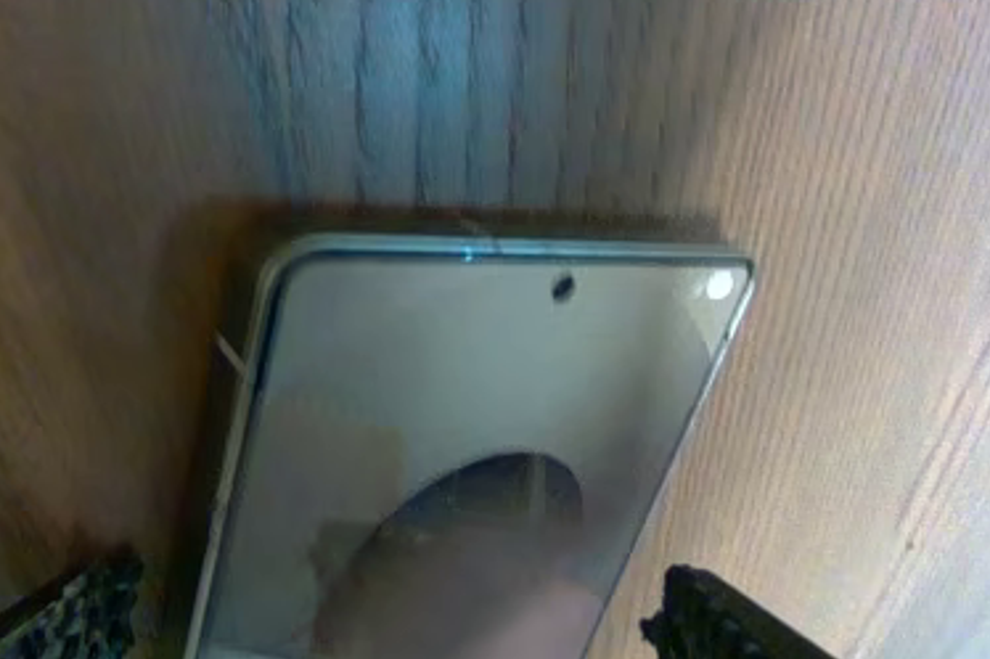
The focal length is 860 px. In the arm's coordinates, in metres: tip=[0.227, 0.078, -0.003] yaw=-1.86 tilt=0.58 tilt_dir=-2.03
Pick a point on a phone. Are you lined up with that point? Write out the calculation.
Phone: pixel (467, 371)
Spot straight below the gripper: (316, 540)
Gap right in the image ≈ 0.020 m
Gap up in the image ≈ 0.018 m
Image right, in the arm's axes = (cos(yaw), sin(yaw)) = (cos(-1.86), sin(-1.86)) = (-0.285, -0.958)
Image up, in the arm's axes = (-sin(yaw), cos(yaw)) = (0.958, -0.285)
Move = gap right * image right + gap up * image up = 0.020 * (-0.285, -0.958) + 0.018 * (0.958, -0.285) = (0.012, -0.024) m
Target = tip + move = (0.227, 0.078) + (0.012, -0.024) = (0.239, 0.054) m
Length of the move = sqrt(0.012^2 + (-0.024)^2) = 0.027 m
Lined up (within 0.02 m)? 0.027 >= 0.02, so no
